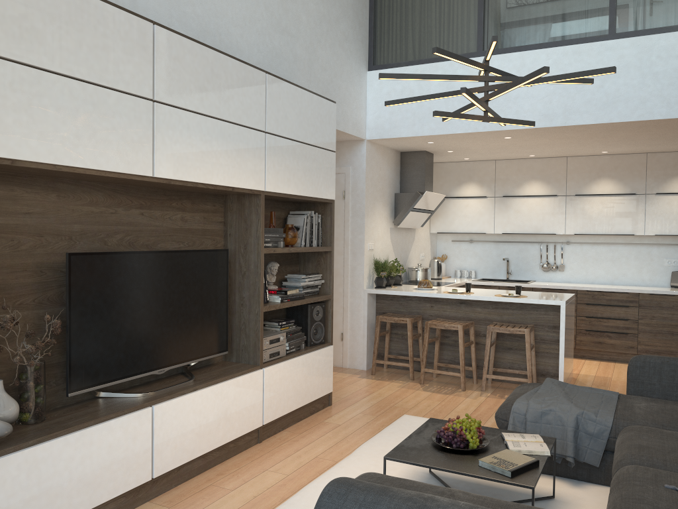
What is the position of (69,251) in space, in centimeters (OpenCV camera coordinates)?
(-136, -2, 297)

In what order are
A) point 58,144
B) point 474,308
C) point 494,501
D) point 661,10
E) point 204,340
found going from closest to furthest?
point 494,501 → point 58,144 → point 204,340 → point 661,10 → point 474,308

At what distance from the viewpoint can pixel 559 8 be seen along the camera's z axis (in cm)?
523

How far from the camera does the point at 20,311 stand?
2.74 m

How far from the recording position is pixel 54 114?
2.50 meters

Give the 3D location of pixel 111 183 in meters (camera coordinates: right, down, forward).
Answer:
(-1.24, -0.38, 3.19)

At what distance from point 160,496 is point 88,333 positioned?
3.19ft

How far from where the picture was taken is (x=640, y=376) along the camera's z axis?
12.4 feet

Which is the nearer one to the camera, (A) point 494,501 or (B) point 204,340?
(A) point 494,501

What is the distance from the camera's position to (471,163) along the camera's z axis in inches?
302

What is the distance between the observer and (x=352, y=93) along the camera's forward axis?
5.78m

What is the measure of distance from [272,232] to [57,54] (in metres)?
1.91

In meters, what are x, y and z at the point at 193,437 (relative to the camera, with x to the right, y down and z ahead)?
(-0.83, 1.04, 3.34)

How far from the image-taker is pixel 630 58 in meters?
4.94

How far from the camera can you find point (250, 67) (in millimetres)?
3722

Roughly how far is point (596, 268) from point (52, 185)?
21.0ft

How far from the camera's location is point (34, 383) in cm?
267

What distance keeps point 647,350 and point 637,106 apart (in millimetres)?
2971

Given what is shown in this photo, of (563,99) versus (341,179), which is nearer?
(563,99)

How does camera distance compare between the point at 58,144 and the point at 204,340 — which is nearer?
the point at 58,144

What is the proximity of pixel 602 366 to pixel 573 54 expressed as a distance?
339cm

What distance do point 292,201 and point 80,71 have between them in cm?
220

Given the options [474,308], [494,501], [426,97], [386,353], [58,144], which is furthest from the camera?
[386,353]
